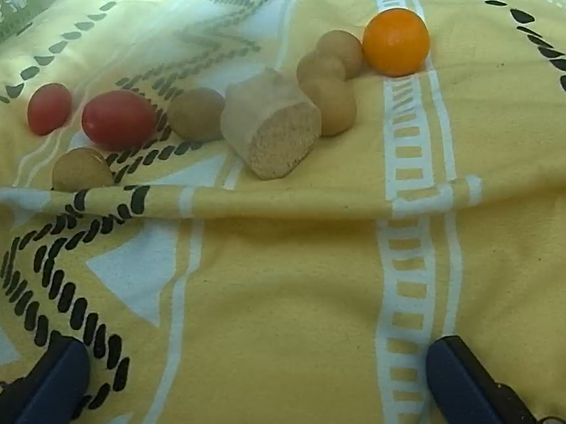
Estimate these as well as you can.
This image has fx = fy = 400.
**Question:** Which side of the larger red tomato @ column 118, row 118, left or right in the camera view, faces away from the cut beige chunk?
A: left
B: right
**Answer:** A

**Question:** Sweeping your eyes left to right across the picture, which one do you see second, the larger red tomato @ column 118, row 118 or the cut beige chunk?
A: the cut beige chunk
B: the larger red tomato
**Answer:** A

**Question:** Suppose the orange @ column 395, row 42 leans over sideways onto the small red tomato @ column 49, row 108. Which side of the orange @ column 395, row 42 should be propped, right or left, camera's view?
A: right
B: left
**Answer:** B

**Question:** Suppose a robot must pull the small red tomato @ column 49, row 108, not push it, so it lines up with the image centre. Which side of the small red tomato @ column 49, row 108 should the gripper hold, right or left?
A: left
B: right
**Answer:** B

